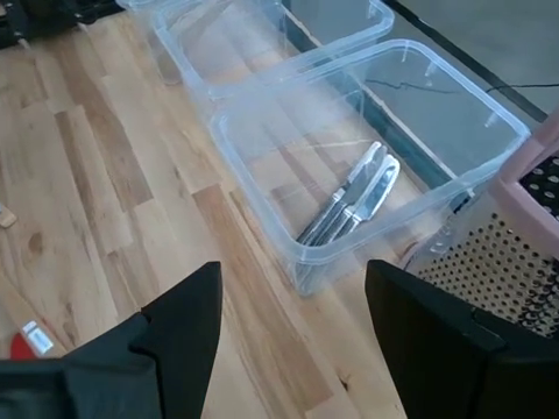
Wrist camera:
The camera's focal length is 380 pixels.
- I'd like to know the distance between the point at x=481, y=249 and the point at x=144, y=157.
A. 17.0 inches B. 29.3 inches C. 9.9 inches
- A
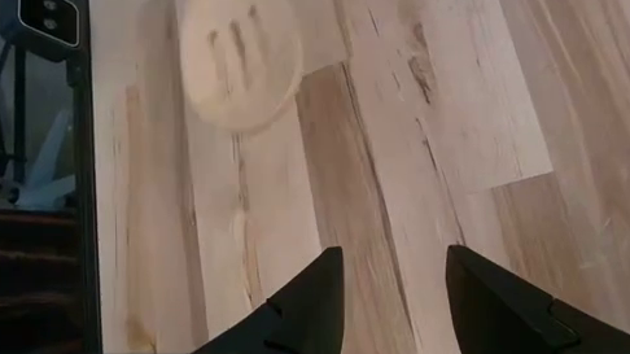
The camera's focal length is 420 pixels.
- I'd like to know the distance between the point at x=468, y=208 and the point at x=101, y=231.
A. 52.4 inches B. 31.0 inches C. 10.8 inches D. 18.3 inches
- C
